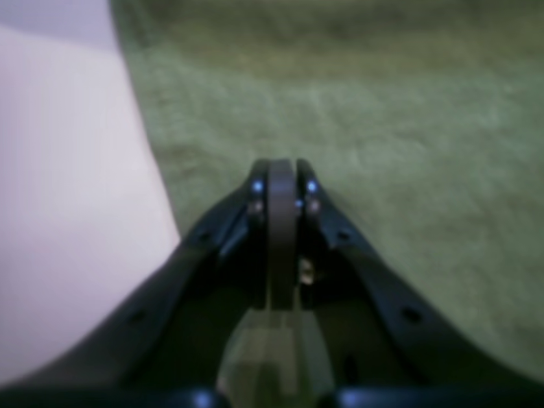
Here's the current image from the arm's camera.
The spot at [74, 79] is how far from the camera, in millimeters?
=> Roughly 162 mm.
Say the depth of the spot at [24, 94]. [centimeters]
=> Looks like 16.6 cm.
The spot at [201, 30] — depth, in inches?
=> I'd estimate 6.1 in.
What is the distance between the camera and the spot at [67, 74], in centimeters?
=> Maybe 16.3 cm.
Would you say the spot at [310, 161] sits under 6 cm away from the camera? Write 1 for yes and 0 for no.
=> 0
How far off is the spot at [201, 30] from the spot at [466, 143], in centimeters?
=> It's about 11.9 cm.
